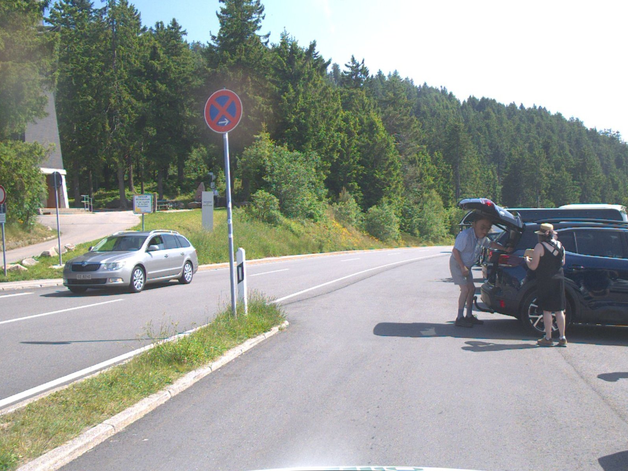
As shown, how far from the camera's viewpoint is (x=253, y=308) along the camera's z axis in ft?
30.2

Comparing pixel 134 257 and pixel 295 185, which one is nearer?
pixel 134 257

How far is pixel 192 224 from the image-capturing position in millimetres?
40743

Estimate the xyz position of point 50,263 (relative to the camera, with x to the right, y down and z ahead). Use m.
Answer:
(-9.45, 0.95, 23.18)

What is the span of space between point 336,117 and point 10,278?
54102mm

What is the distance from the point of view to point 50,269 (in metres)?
22.2

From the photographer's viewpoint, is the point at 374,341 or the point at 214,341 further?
the point at 374,341

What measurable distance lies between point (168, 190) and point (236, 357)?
75559mm

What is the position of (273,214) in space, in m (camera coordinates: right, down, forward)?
(-2.97, -1.45, 46.95)

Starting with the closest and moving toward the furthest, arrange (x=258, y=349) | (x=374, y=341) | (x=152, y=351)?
(x=152, y=351)
(x=258, y=349)
(x=374, y=341)

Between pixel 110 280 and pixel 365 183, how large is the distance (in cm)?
6481

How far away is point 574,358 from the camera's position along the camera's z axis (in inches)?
297

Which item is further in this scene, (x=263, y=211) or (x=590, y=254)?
(x=263, y=211)

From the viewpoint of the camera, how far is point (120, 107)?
209ft

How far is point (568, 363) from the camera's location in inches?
284

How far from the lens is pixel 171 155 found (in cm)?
6625

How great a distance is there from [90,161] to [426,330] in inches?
2428

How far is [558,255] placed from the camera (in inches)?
327

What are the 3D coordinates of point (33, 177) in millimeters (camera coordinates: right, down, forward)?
(-12728, -2492, 29329)

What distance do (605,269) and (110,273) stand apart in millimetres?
11106

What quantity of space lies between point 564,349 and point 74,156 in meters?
63.5

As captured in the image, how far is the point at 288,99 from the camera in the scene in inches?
2344

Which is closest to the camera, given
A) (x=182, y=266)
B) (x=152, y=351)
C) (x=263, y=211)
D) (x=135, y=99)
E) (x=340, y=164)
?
(x=152, y=351)
